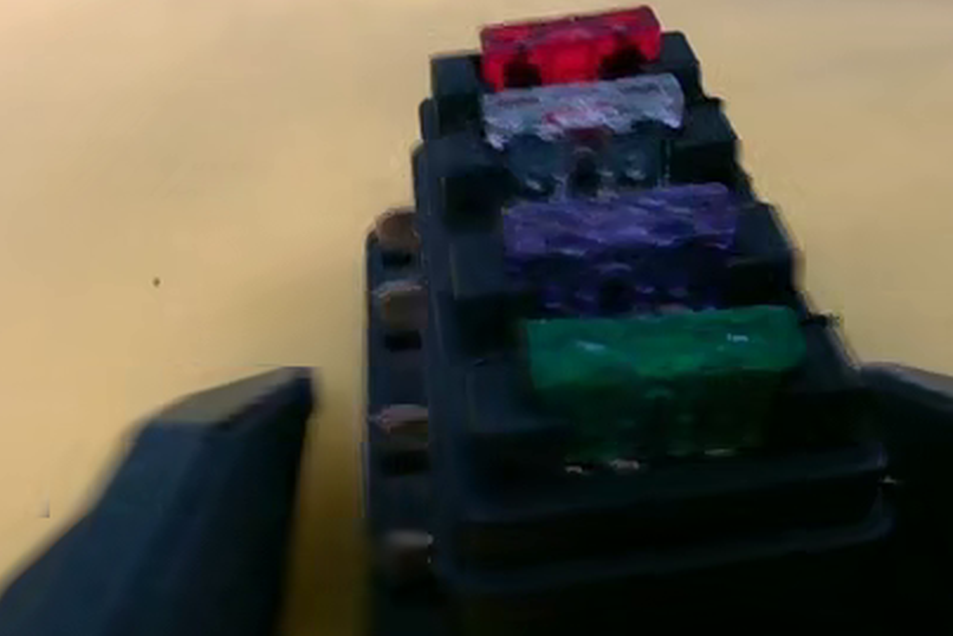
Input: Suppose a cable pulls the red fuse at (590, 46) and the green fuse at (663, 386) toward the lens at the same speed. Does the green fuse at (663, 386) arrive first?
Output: yes
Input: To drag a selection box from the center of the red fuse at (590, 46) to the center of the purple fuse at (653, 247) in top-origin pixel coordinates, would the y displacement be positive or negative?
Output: positive
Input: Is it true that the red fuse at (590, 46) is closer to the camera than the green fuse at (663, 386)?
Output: no
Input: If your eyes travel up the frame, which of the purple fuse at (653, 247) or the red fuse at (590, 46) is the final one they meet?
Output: the red fuse
